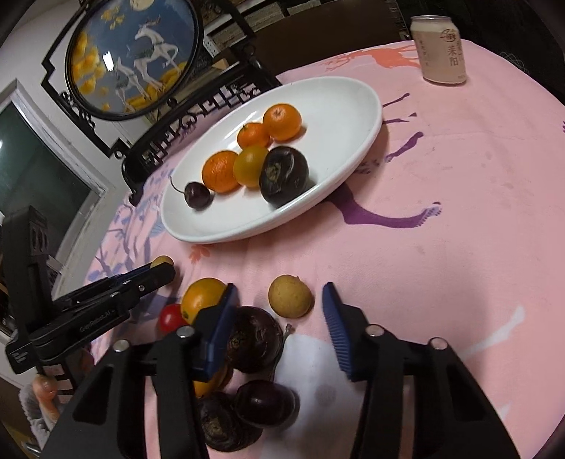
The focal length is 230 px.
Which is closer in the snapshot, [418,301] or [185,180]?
[418,301]

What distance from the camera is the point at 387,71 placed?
248 millimetres

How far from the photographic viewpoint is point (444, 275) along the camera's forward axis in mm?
96

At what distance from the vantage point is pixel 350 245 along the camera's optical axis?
5.39 inches

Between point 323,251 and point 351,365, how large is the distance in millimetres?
85

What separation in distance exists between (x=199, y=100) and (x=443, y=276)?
45.1cm

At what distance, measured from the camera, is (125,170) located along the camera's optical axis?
1.294ft

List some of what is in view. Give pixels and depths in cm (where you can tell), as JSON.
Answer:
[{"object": "white oval plate", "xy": [356, 102], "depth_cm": 19.0}, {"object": "pale drink can", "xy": [440, 47]}, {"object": "red tomato", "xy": [172, 316], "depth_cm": 13.8}, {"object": "dark carved wooden stand", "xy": [173, 127], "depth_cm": 39.2}]

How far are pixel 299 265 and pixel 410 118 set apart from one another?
0.565 feet

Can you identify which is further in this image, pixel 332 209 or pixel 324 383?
pixel 332 209

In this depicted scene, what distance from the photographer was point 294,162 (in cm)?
14.9

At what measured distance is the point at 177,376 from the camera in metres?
0.052

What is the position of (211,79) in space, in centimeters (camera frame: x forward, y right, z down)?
(33.7, -13.1, -27.9)

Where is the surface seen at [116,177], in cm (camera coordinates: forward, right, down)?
(105.0, -99.1, -31.1)

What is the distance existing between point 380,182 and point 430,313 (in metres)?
0.098

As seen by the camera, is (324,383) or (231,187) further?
(231,187)

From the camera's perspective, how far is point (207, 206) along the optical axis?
0.229 m

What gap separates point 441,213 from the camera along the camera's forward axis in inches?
4.52
